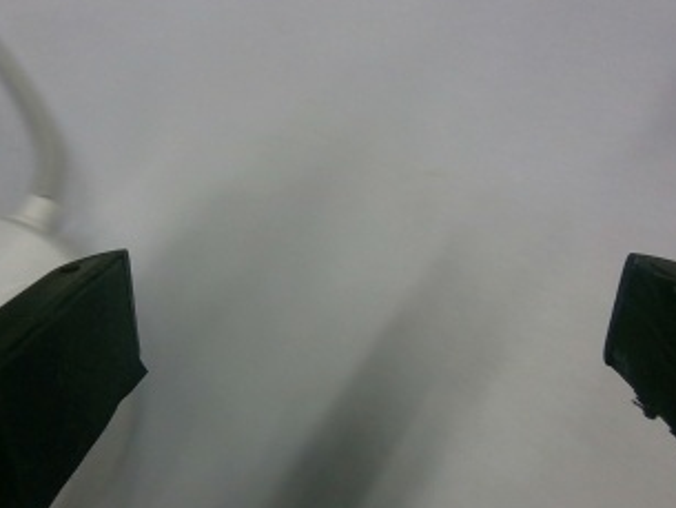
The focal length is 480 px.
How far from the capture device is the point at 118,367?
8.1 cm

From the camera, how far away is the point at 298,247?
17.7 centimetres

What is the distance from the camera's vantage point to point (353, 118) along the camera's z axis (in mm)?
203

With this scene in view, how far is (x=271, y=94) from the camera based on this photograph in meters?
0.206

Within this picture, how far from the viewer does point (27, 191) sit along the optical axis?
18.0 centimetres

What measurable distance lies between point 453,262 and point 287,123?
89 mm

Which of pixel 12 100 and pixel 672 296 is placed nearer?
pixel 672 296

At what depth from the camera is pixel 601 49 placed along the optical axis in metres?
0.228

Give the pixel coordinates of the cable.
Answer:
(23, 103)

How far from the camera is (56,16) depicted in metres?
0.218

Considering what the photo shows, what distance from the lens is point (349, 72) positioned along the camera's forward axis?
0.701 ft

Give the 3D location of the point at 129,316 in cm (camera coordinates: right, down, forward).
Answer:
(-3.8, 1.1, 8.6)

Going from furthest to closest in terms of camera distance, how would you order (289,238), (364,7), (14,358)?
(364,7) → (289,238) → (14,358)

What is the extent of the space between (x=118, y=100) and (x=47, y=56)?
0.144 ft

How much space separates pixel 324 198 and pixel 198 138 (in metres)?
0.059

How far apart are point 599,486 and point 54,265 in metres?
0.179

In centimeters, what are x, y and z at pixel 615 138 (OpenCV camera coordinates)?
(11.8, -4.9, 20.7)

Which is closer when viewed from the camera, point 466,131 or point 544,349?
point 544,349
